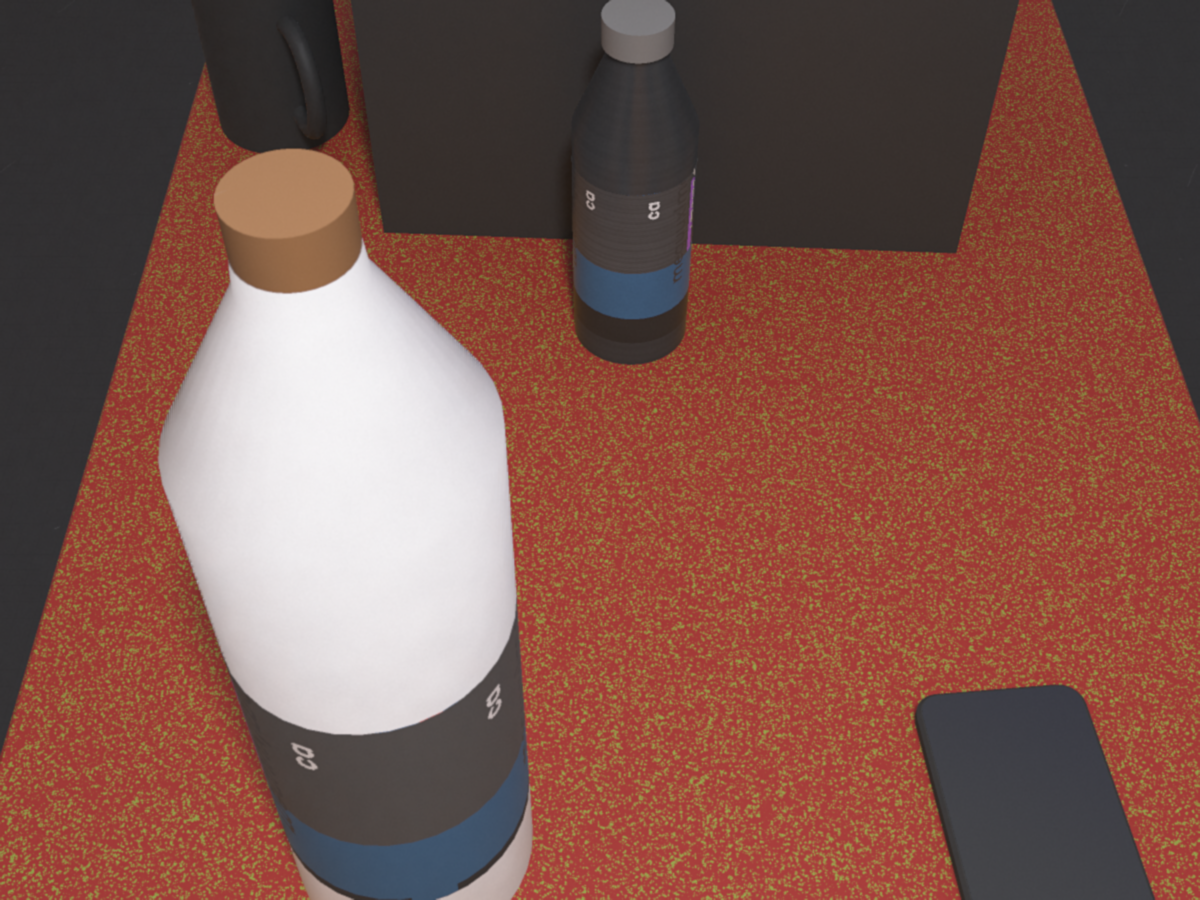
[request] the bottle located at [355, 550] vs the mug located at [272, 70], which is further away
[reply] Between the bottle located at [355, 550] and the mug located at [272, 70], the one lying at greater depth is the mug.
[request] How much distance separates the camera from the spot at pixel [962, 758]? A rough figure will do.
[reply] In camera coordinates, the spot at pixel [962, 758] has a depth of 22 inches.
[request] At what distance from the camera does the spot at pixel [391, 320] appear? A rough figure will do.
[reply] In camera coordinates, the spot at pixel [391, 320] has a depth of 13 inches.
[request] please estimate depth for the spot at pixel [326, 865]
A rough figure will do.
[reply] Along the camera's viewing axis, the spot at pixel [326, 865] is 19 inches out.
